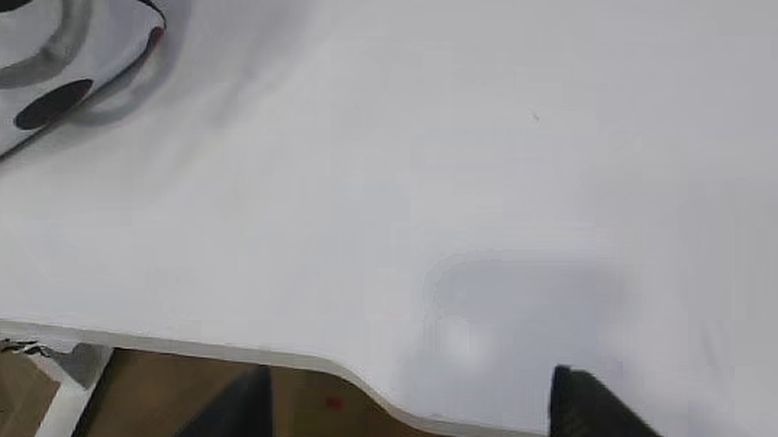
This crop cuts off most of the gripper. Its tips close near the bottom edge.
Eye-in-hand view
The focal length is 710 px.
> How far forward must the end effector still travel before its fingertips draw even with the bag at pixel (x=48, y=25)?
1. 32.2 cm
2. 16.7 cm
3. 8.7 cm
1
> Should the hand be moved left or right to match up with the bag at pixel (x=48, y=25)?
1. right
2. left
2
